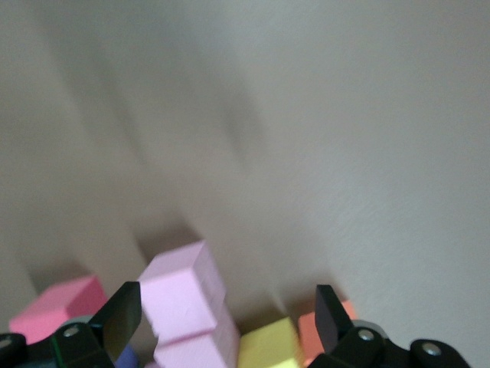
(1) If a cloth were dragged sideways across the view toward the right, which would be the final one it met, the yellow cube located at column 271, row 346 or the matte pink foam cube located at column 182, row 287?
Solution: the yellow cube
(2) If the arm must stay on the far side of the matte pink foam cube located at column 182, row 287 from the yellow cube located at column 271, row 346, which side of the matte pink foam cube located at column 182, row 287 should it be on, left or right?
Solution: left
